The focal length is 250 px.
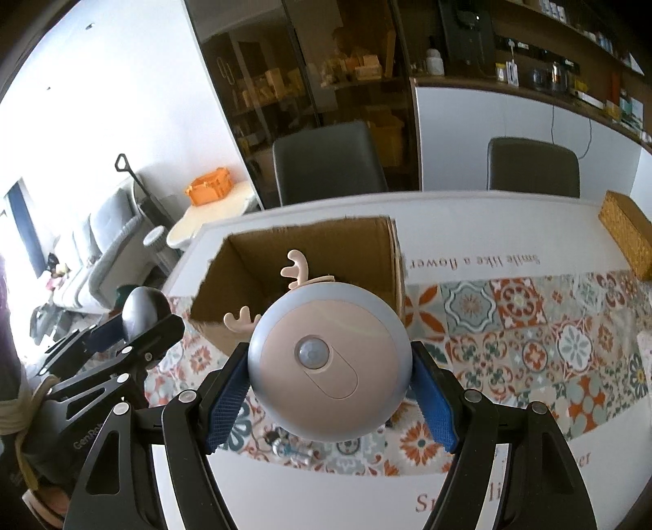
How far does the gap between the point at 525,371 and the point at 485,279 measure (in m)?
0.174

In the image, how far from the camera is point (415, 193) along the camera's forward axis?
57.8 centimetres

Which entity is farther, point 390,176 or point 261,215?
point 390,176

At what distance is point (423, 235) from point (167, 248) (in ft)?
5.153

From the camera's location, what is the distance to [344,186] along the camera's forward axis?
0.879 meters

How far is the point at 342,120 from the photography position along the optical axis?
39.19 inches

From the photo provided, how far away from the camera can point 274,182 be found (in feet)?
4.134

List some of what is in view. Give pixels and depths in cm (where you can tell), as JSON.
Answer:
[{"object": "smooth printed tablecloth", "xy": [530, 326], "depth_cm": 29.5}, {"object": "woven straw-like box", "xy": [628, 232]}]

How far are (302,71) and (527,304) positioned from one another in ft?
3.703

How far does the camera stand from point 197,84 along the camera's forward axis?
102.5 cm

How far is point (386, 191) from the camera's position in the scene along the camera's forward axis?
0.883 m

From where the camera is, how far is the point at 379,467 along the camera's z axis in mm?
236

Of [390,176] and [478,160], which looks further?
[390,176]

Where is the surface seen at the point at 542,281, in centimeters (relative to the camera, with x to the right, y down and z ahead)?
(38.5, 0.2, 33.5)

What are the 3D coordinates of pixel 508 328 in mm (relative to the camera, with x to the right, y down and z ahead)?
(271, 73, 306)

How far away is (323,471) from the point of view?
0.805 feet

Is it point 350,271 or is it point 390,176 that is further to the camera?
point 390,176

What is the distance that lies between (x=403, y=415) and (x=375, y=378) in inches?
9.43
